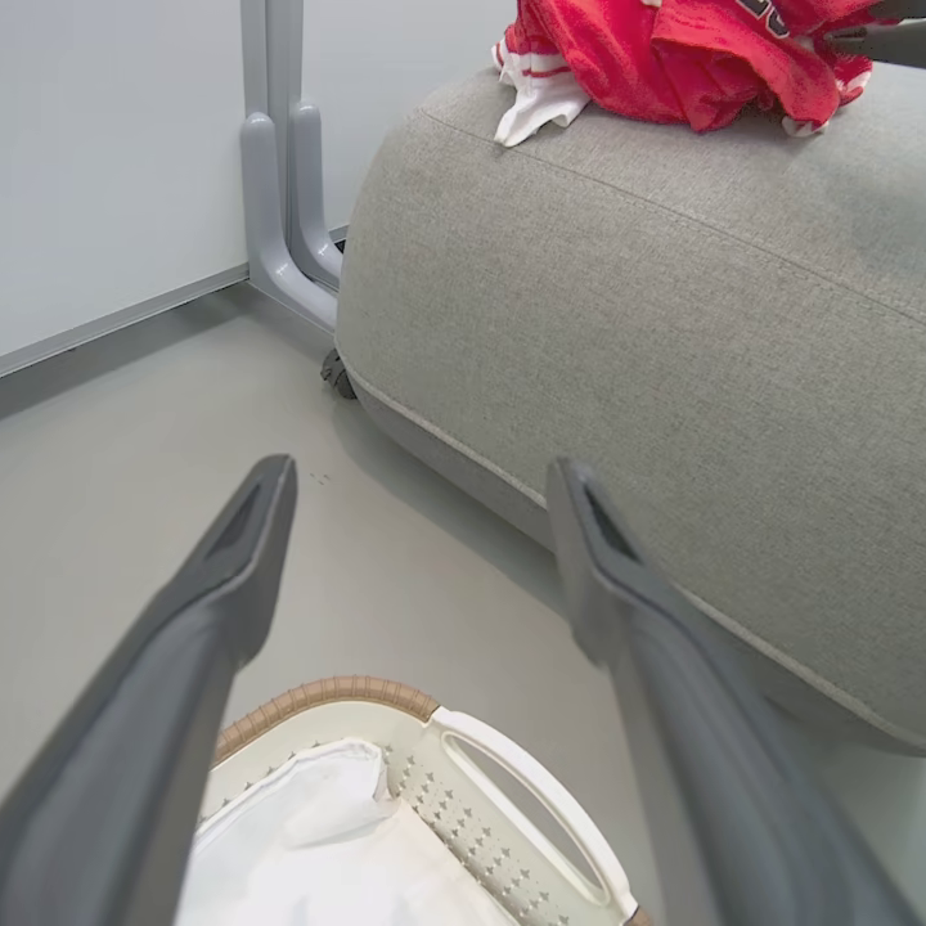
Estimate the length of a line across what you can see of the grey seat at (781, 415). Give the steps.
True size ≈ 36.6 cm
Edge pixels: (781, 129), (781, 704)
Apparent size = 704 - 129 = 575 px
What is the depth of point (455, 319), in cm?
43.1
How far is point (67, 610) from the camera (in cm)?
47.0
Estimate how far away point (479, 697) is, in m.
0.466
